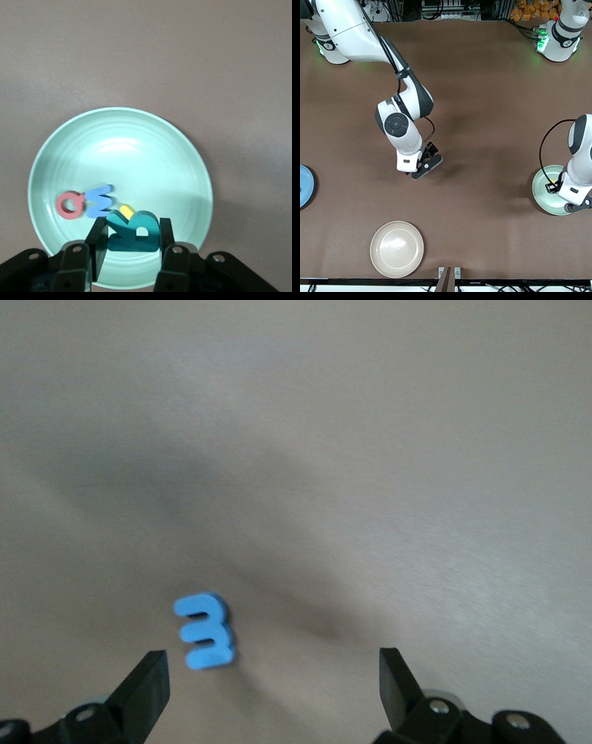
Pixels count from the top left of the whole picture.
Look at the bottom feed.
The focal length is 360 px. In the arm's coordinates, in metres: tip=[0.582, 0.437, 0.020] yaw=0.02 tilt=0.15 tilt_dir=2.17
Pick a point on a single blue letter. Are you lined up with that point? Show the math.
Single blue letter: pixel (205, 629)
Where the gripper would land: (280, 638)
Offset right in the picture ≈ -0.036 m
Offset up in the picture ≈ 0.007 m
Picture right, in the arm's axes = (cos(yaw), sin(yaw)) = (cos(0.02), sin(0.02)) = (1.000, 0.020)
Picture up, in the arm's axes = (-sin(yaw), cos(yaw)) = (-0.020, 1.000)
Move = offset right * picture right + offset up * picture up = -0.036 * (1.000, 0.020) + 0.007 * (-0.020, 1.000) = (-0.036, 0.006) m
Goal = tip + move = (0.582, 0.437) + (-0.036, 0.006) = (0.546, 0.443) m
Distance to move = sqrt((-0.036)^2 + 0.006^2) = 0.036 m
Lined up (within 0.02 m)? 0.036 >= 0.02, so no
